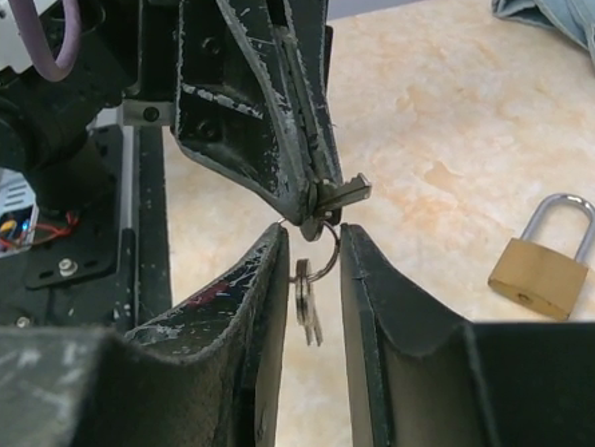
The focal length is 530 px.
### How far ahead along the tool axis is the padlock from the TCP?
Roughly 9.4 centimetres.

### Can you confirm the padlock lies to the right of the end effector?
Yes.

